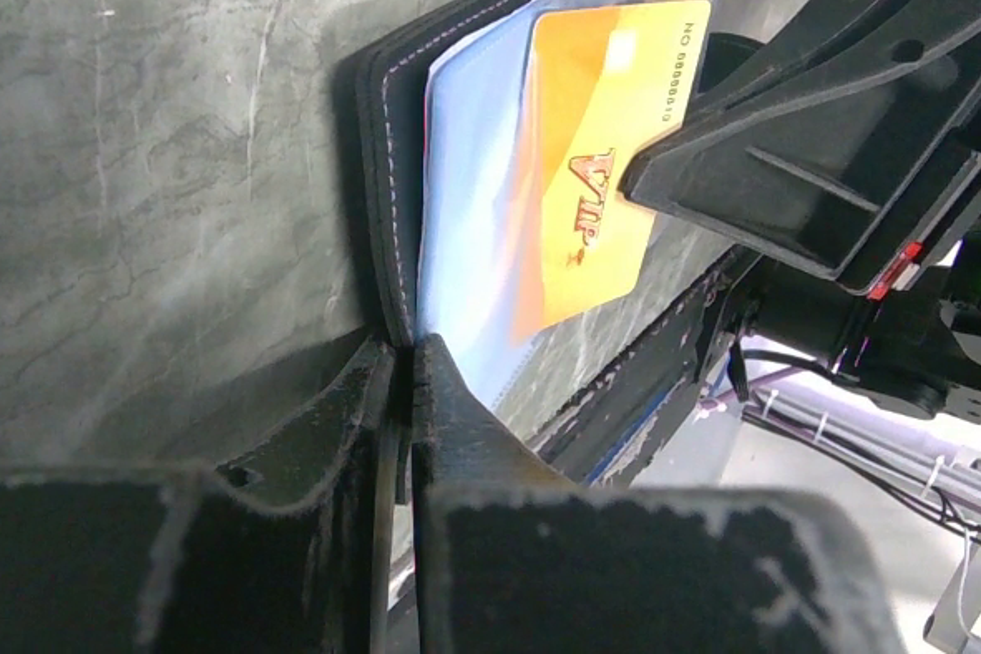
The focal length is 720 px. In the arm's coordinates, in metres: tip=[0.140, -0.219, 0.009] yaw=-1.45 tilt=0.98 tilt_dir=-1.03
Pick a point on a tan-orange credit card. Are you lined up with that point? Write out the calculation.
Tan-orange credit card: pixel (613, 63)
Spot straight below the gripper: (385, 332)
Offset right in the image ≈ 0.065 m
Offset up in the image ≈ 0.046 m
Image right, in the arm's axes = (cos(yaw), sin(yaw)) = (cos(-1.45), sin(-1.45)) = (0.121, -0.993)
Image up, in the arm's axes = (-sin(yaw), cos(yaw)) = (0.993, 0.121)
Move = offset right × image right + offset up × image up = 0.065 × (0.121, -0.993) + 0.046 × (0.993, 0.121) = (0.054, -0.059) m
New position = tip + move = (0.140, -0.219) + (0.054, -0.059) = (0.194, -0.278) m
Distance to move = √(0.054² + (-0.059)²) = 0.080 m
Lined up (within 0.02 m)? 0.080 ≥ 0.02, so no
